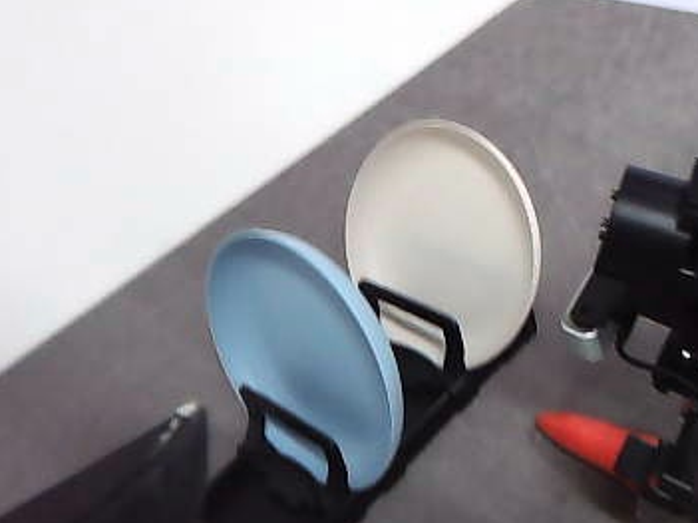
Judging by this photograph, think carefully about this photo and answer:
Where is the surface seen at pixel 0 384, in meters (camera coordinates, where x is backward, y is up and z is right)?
(-0.907, -0.117, -0.327)

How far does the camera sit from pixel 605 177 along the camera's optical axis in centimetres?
88.1

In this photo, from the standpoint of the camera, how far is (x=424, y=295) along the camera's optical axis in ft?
2.463

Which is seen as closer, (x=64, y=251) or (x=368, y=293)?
(x=368, y=293)

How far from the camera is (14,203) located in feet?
2.854

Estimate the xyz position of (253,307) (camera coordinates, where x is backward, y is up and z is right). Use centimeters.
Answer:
(-70.0, -3.5, -7.2)

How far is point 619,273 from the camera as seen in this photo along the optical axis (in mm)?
470

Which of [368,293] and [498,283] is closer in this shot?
[498,283]

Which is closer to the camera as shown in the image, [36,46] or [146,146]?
[36,46]

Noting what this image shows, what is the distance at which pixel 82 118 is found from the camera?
88.2cm

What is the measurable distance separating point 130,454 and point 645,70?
99.2cm

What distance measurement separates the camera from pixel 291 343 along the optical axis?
693 millimetres

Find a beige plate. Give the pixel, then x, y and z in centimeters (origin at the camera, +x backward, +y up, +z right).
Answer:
[442,235], at (-74.2, 2.1, 7.7)

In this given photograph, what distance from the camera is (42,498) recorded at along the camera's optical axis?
0.345ft

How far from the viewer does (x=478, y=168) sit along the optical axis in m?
0.702

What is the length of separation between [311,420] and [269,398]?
0.039 meters

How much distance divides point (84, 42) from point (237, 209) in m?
0.246

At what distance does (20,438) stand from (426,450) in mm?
374
